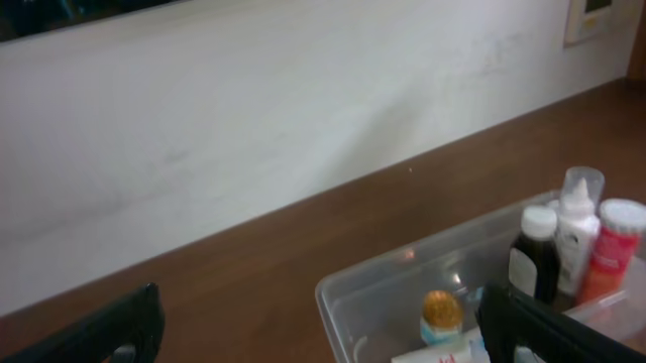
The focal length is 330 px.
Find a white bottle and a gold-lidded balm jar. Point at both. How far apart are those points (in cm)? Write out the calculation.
White bottle: at (579, 223), depth ≈ 32.1 cm
Gold-lidded balm jar: at (442, 314), depth ≈ 32.7 cm
Gap across the image ≈ 16.3 cm
Depth gap = 32.7 − 32.1 = 0.6 cm
Total distance = √(gap across the image² + depth gap²) = √(16.3² + 0.6²) = 16.3 cm
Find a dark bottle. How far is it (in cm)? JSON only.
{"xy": [535, 262], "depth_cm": 33.5}
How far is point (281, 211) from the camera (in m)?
0.645
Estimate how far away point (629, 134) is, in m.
0.630
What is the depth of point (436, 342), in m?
0.326
